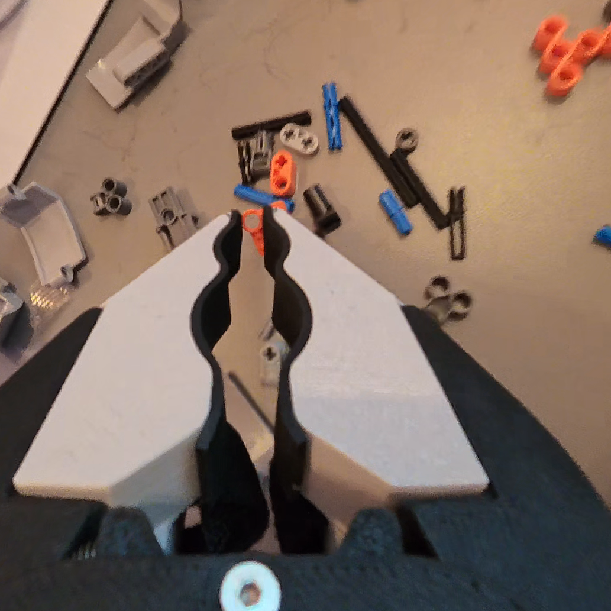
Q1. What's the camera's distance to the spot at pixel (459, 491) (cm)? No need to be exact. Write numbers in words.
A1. seven centimetres

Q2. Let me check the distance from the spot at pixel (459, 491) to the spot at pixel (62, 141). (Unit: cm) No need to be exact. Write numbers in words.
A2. twenty-one centimetres

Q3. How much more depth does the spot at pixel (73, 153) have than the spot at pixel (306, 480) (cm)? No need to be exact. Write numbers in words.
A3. twelve centimetres

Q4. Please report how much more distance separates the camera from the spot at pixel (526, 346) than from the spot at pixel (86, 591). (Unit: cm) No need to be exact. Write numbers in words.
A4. eleven centimetres

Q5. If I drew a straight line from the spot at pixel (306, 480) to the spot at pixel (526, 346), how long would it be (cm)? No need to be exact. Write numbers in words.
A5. eleven centimetres

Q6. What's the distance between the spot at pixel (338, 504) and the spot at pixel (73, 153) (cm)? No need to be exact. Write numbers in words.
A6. nineteen centimetres

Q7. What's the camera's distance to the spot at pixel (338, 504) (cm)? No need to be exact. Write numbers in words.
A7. seven centimetres

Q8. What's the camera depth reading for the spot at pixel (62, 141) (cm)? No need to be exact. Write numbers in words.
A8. twenty centimetres

